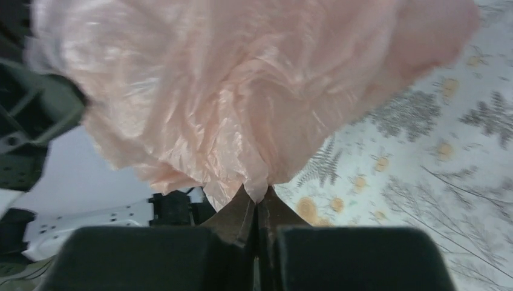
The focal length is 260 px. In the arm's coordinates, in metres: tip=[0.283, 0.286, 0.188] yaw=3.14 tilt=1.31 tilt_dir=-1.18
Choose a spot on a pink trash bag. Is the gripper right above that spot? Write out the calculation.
Pink trash bag: at (182, 121)
Spot straight below the gripper: (257, 180)
Offset right in the image ≈ 0.002 m
Offset up in the image ≈ 0.027 m
Image right, in the arm's axes = (cos(yaw), sin(yaw)) = (cos(3.14), sin(3.14)) = (-1.000, 0.002)
Image up, in the arm's axes = (-sin(yaw), cos(yaw)) = (-0.002, -1.000)
Move = offset right × image right + offset up × image up = 0.002 × (-1.000, 0.002) + 0.027 × (-0.002, -1.000) = (-0.002, -0.027) m
Target = tip + move = (0.283, 0.286) + (-0.002, -0.027) = (0.281, 0.259) m
Distance to move = √((-0.002)² + (-0.027)²) = 0.027 m
Lined up (within 0.02 m)? 0.027 ≥ 0.02, so no
